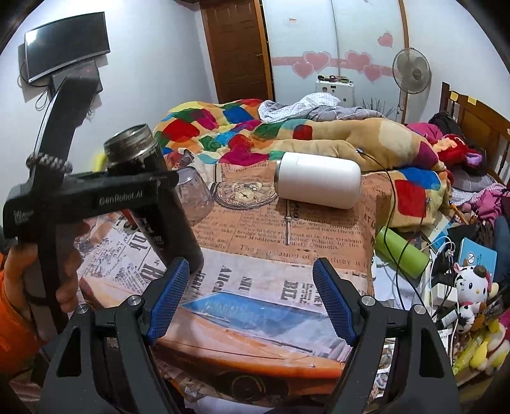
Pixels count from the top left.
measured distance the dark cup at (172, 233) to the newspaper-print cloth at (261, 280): 13.4 centimetres
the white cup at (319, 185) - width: 8.1 centimetres
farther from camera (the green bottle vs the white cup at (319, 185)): The green bottle
